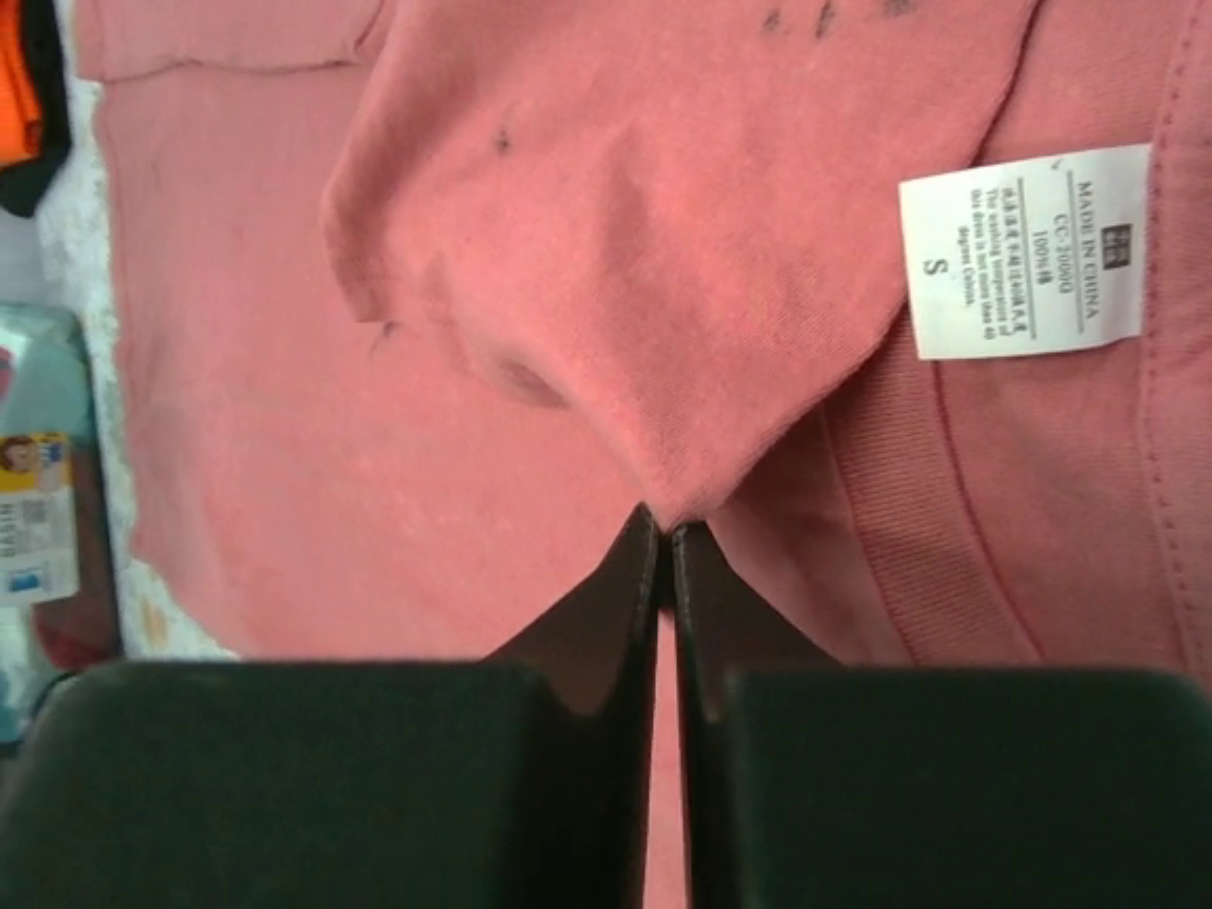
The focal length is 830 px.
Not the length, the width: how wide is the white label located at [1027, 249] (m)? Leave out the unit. 0.031
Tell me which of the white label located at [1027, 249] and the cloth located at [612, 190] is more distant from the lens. cloth
